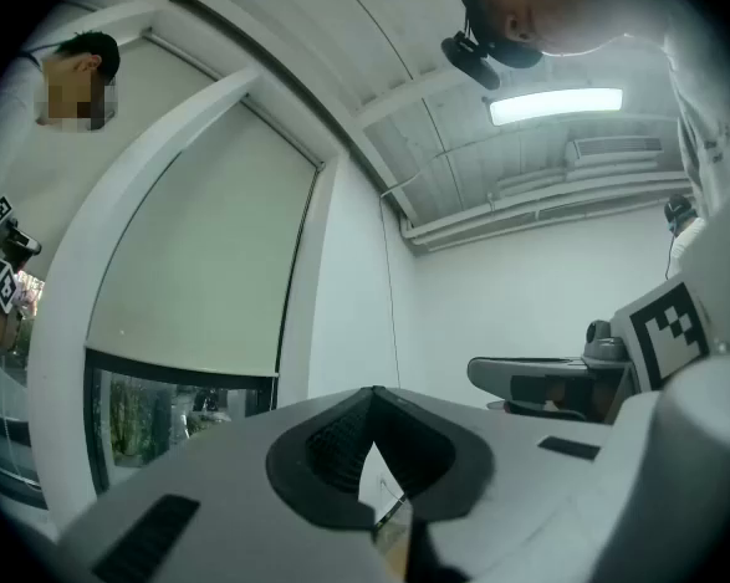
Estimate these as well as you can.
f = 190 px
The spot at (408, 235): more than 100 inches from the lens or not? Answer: no
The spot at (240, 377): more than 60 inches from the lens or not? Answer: no
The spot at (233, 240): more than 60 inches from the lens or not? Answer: no
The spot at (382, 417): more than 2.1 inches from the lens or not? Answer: yes
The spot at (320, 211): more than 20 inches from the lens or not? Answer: yes
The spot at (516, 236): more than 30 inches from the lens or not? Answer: yes
